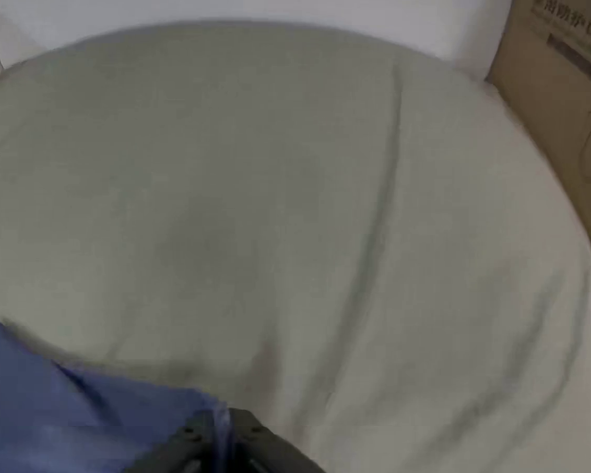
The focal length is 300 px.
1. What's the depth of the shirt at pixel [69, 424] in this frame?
11.2 centimetres
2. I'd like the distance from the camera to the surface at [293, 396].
15.1 centimetres
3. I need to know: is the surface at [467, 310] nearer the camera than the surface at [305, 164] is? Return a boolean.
True
